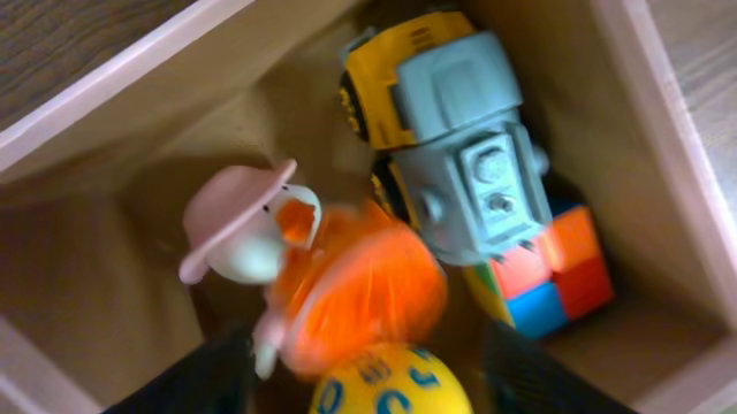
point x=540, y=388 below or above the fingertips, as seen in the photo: below
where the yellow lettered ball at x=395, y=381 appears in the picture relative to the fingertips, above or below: below
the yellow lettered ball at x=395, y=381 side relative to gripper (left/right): right
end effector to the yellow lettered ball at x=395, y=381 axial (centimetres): 2.3
